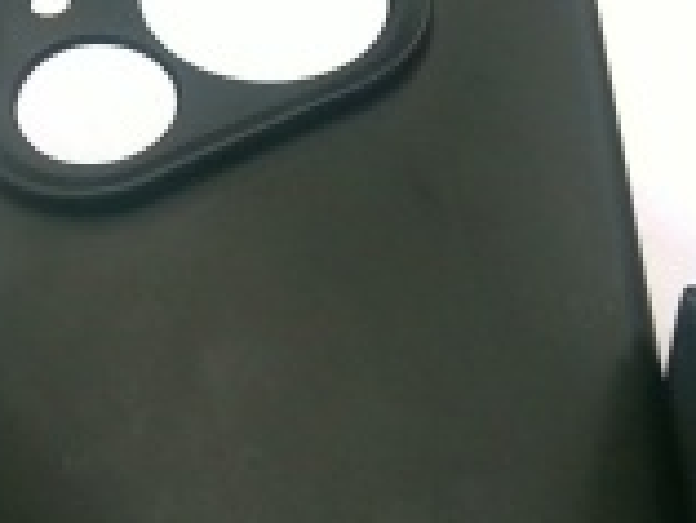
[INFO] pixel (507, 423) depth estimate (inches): 3
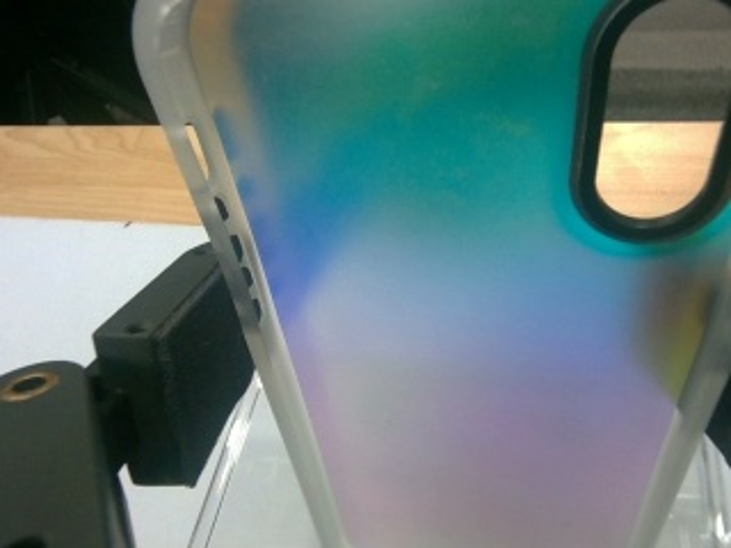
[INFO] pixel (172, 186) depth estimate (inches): 13
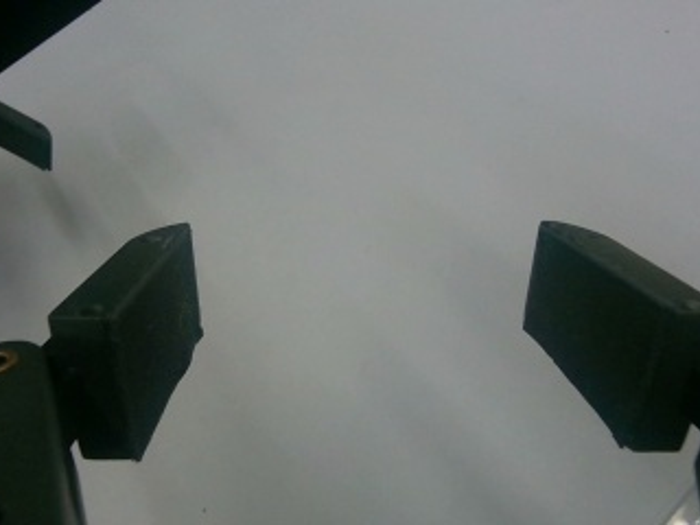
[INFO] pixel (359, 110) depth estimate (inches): 11
